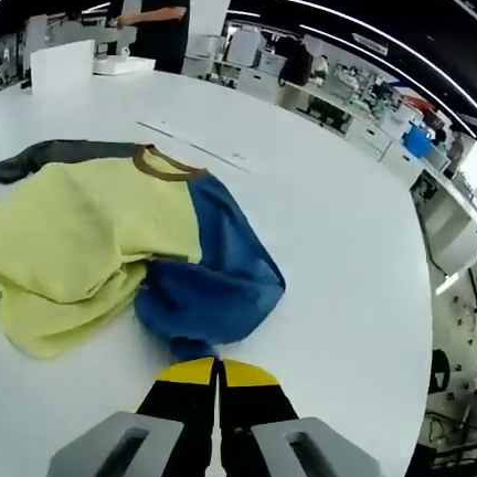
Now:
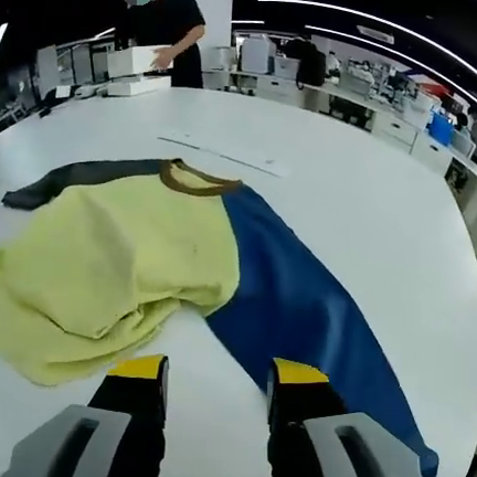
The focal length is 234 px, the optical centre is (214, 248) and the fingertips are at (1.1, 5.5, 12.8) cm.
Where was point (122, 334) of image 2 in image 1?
[107, 295]
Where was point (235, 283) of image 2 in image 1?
[198, 257]
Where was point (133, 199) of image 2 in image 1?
[108, 179]
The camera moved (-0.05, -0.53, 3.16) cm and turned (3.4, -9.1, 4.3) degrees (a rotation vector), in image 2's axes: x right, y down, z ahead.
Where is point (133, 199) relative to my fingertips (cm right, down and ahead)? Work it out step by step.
Same point in image 1: (108, 179)
Lens distortion: too large to triangulate
Depth ≈ 30.7 cm
Right of the camera ≈ -11.3 cm
Down from the camera ≈ -6.9 cm
Offset = (right, down, depth) − fingertips = (-11.3, -6.9, 30.7) − (1.1, 5.5, 12.8) = (-12.4, -12.4, 17.9) cm
Would closing now pinch that exact spot? no
